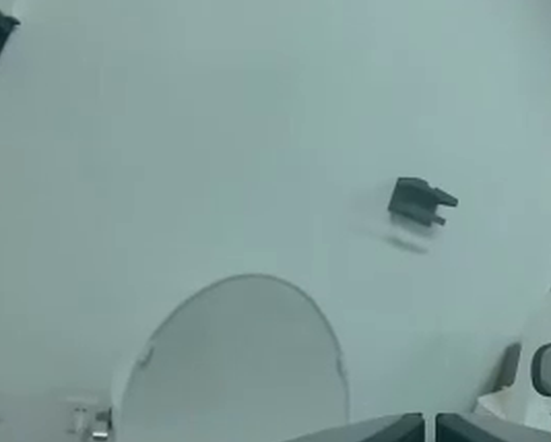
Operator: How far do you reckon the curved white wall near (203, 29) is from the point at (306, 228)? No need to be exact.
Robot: ~49 cm
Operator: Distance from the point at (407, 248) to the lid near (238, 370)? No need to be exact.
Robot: ~60 cm
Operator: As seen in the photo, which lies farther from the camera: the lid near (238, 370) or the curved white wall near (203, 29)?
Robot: The curved white wall
